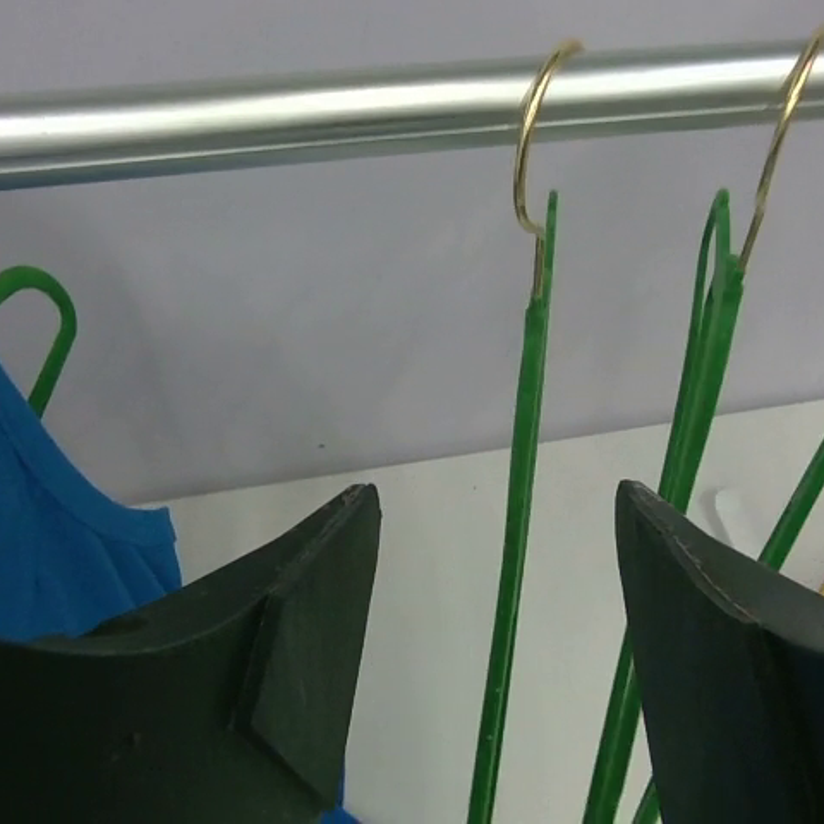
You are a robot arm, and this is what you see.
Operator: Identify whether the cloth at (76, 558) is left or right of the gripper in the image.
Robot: Should be left.
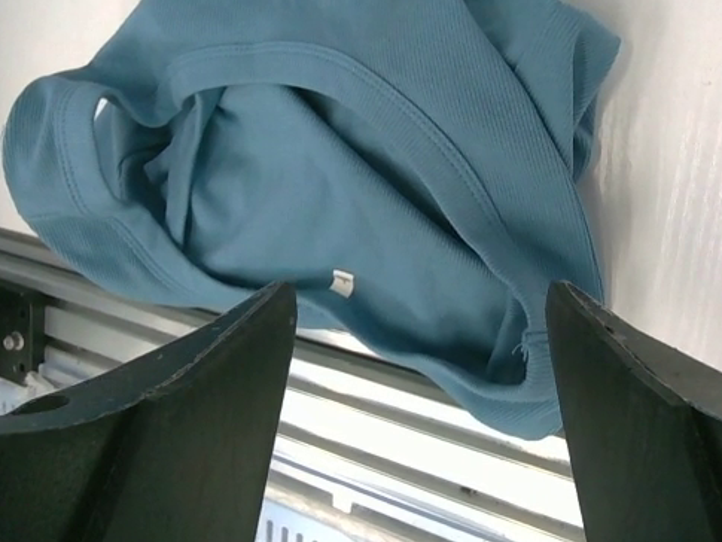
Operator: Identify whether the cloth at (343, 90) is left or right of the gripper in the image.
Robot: Should be left.
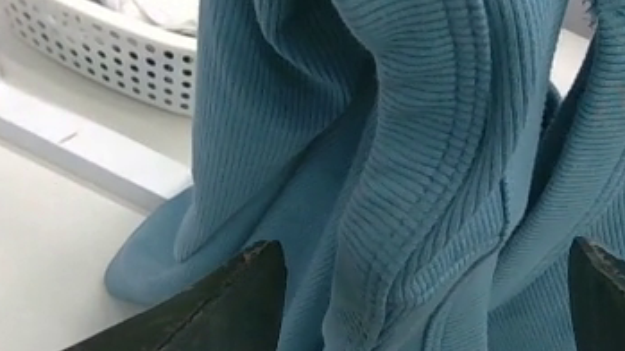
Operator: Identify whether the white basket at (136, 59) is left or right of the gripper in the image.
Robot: Should be left.
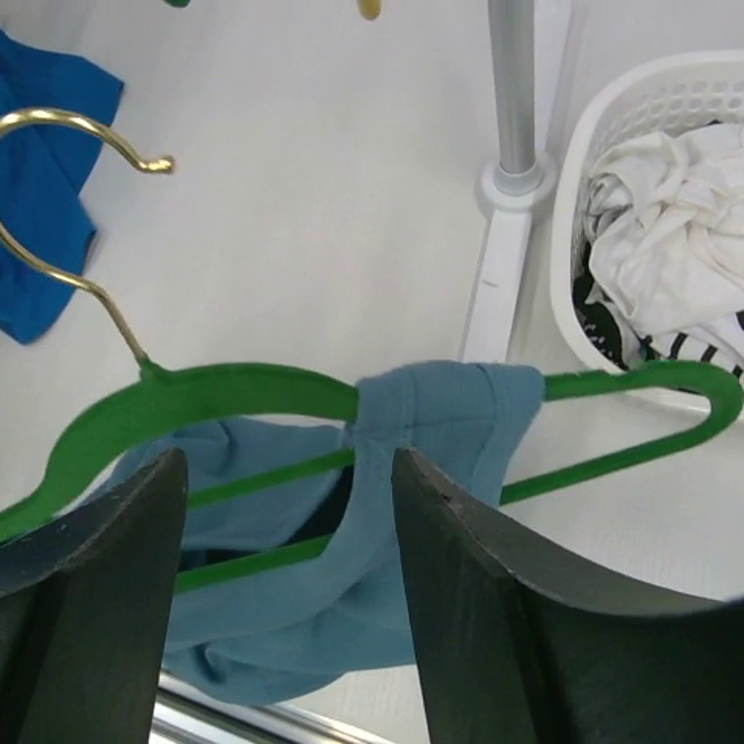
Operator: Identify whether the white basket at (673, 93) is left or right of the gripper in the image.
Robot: Should be right.
